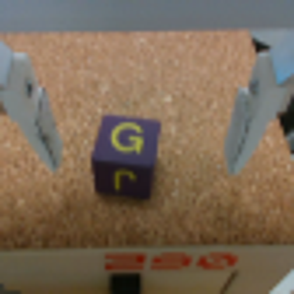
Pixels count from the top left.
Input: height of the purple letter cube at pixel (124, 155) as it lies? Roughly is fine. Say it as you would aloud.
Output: forty millimetres
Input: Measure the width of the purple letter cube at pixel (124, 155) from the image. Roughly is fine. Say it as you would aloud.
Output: thirty-two millimetres
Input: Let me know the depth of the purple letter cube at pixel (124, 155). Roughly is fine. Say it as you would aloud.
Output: one hundred ninety-eight millimetres
